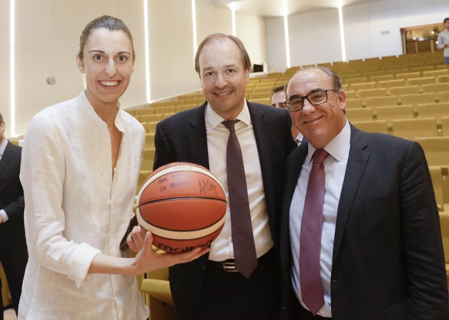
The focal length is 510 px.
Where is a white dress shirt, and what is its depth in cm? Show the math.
Pixel: (251, 177)
Edge pixels: (244, 101), (258, 256)
Span in pixels = sqrt((258 - 244)**2 + (256 - 101)**2) = 156 px
Physical span ~ 47.9 cm
Depth = focal length * physical span / span in pixels = 510 * 47.9 / 156 = 156.6 cm
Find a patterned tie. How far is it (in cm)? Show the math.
Pixel: (312, 235)
Edge pixels: (309, 309), (318, 149)
Span in pixels = sqrt((318 - 309)**2 + (309 - 149)**2) = 160 px
Physical span ~ 44.9 cm
Depth = focal length * physical span / span in pixels = 510 * 44.9 / 160 = 143.1 cm
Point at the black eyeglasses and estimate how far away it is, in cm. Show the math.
Pixel: (310, 98)
Edge pixels: (286, 106), (339, 90)
Span in pixels = sqrt((339 - 286)**2 + (106 - 90)**2) = 55 px
Physical span ~ 16.1 cm
Depth = focal length * physical span / span in pixels = 510 * 16.1 / 55 = 149.3 cm
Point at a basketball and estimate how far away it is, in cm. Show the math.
Pixel: (182, 207)
Edge pixels: (163, 166), (200, 246)
Span in pixels = sqrt((200 - 163)**2 + (246 - 166)**2) = 88 px
Physical span ~ 21.4 cm
Depth = focal length * physical span / span in pixels = 510 * 21.4 / 88 = 124.0 cm
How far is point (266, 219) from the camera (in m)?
1.593
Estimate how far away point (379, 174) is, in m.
1.391
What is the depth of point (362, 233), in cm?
136.7
